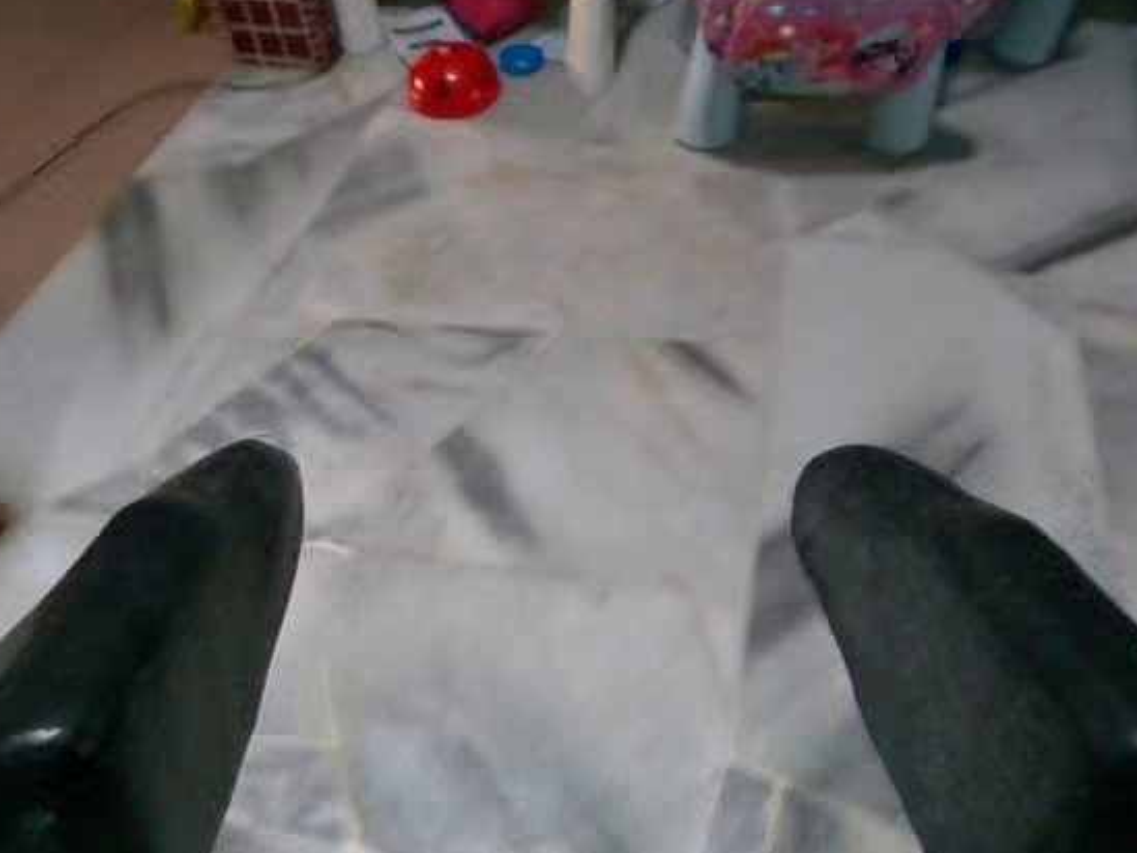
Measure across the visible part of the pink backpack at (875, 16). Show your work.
Real size ~ 28.7 cm
Opposite edges: (703, 16), (980, 16)
Size in the image = 980 - 703 = 277 px
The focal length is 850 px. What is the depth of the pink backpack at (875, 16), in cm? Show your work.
Depth = focal length * real size / size in the image = 850 * 28.7 / 277 = 88.1 cm
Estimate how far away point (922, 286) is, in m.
1.00
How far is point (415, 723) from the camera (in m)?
0.77
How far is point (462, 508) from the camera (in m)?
0.89
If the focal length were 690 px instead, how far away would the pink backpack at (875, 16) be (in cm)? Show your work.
Depth = focal length * real size / size in the image = 690 * 28.7 / 277 = 71.5 cm
